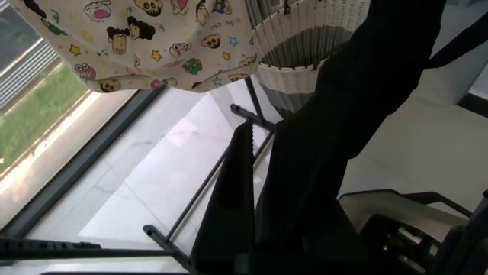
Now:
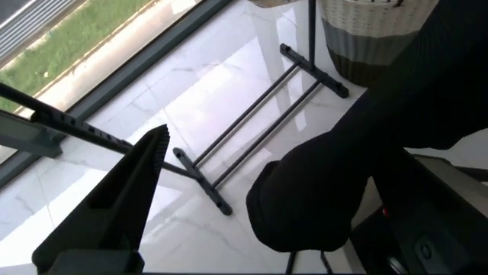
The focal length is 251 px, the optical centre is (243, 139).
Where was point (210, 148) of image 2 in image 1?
[180, 218]
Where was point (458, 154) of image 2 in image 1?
[406, 177]
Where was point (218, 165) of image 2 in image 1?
[191, 233]
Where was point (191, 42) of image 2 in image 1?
[147, 115]
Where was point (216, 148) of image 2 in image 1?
[186, 216]
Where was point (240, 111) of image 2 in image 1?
[204, 174]
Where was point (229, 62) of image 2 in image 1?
[186, 128]
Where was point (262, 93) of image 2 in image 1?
[222, 153]
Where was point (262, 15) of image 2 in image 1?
hidden
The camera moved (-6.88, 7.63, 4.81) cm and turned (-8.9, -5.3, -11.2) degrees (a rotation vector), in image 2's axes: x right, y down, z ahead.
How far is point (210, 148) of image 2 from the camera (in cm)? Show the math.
In image 1: (180, 218)
Lens distortion: small
Corrected for the turn = (180, 218) rotated by (8.9, 5.3, 11.2) degrees = (196, 165)
Disparity in y = 165 - 148 = 17 px
Pixels from centre = 165 - 139 = 26 px
Depth = (focal length * move down - pixels from centre * move ahead) / disparity = (251 * 7.63 - 26 * 4.81) / 17 = (1915.13 - 125.06) / 17 = 1790.07 / 17 = 105.3 cm
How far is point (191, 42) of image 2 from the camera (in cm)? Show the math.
In image 1: (147, 115)
Lens distortion: small
Corrected for the turn = (147, 115) rotated by (8.9, 5.3, 11.2) degrees = (180, 60)
Disparity in y = 60 - 42 = 18 px
Pixels from centre = 60 - 139 = -79 px
Depth = (focal length * move down - pixels from centre * move ahead) / disparity = (251 * 7.63 - (-79) * 4.81) / 18 = (1915.13 - (-379.99)) / 18 = 2295.12 / 18 = 127.5 cm
